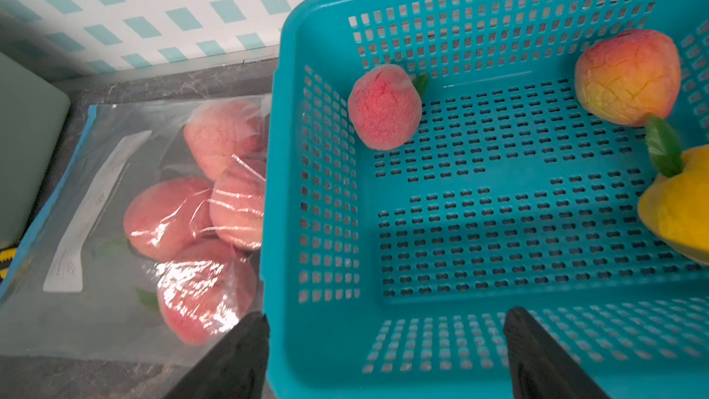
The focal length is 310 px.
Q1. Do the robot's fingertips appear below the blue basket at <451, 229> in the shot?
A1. yes

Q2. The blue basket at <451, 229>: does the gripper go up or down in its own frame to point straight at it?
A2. down

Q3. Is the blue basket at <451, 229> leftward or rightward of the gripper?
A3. right

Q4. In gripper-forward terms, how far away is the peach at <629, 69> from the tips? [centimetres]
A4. roughly 17.0 centimetres

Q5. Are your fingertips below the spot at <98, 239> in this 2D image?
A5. yes

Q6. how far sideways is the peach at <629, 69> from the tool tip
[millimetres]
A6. 177 millimetres to the right

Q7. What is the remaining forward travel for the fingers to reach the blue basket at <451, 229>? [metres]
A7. roughly 0.157 metres

